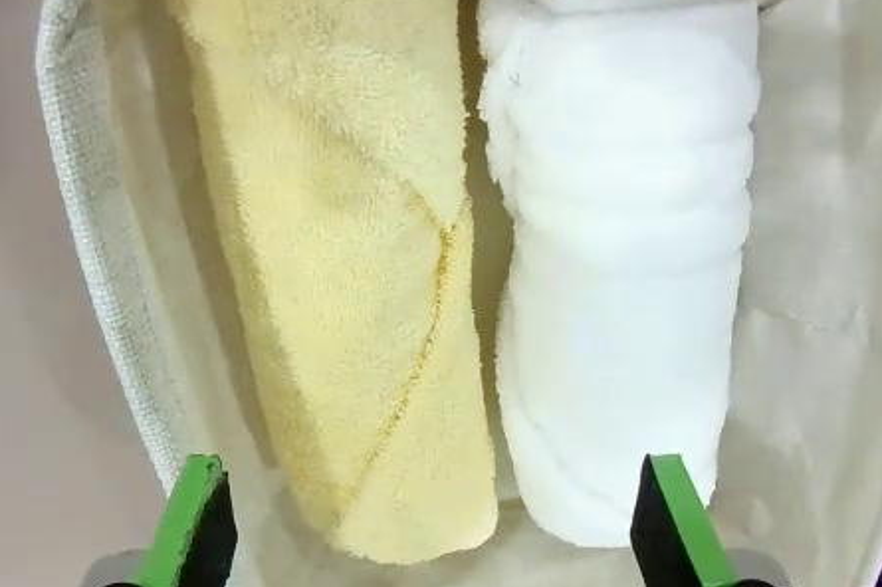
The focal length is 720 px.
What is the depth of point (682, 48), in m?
0.169
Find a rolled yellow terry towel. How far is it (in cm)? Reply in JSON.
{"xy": [333, 211], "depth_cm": 18.5}
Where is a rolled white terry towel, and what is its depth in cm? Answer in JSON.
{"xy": [627, 252], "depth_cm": 19.5}
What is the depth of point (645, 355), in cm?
21.5
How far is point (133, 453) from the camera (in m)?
0.300
